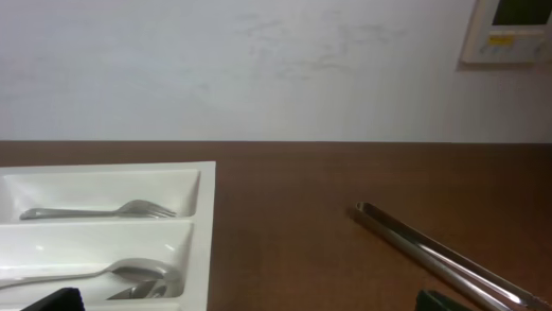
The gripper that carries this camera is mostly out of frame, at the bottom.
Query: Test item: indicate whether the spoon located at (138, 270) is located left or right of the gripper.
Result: Left.
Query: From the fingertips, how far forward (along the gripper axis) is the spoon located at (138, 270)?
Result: 19.1cm.
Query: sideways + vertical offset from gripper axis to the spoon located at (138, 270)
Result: Left 10.4cm, down 14.5cm.
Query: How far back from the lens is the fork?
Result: 42.4cm.
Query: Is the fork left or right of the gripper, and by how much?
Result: Left 13.3cm.
